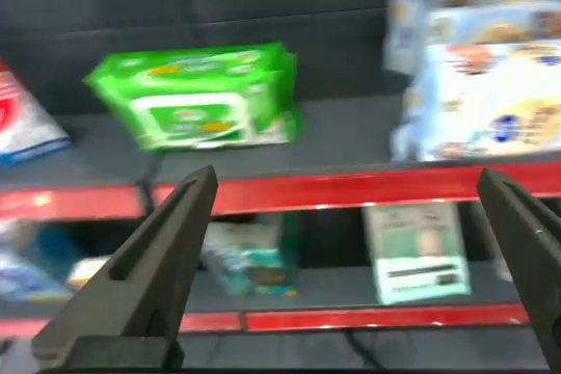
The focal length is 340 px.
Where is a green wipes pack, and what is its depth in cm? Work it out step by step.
Position in the image: (199, 94)
Edge pixels: (189, 49), (195, 147)
Apparent size = √((195 − 189)² + (147 − 49)²) = 98 px
Actual size ≈ 10.7 cm
Depth = focal length × actual size ÷ apparent size = 340 × 10.7 ÷ 98 = 37.1 cm
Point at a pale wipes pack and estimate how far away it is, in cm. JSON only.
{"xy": [532, 94], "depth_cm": 30.4}
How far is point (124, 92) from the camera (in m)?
0.342
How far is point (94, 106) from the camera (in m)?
0.488
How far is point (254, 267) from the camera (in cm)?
59.1
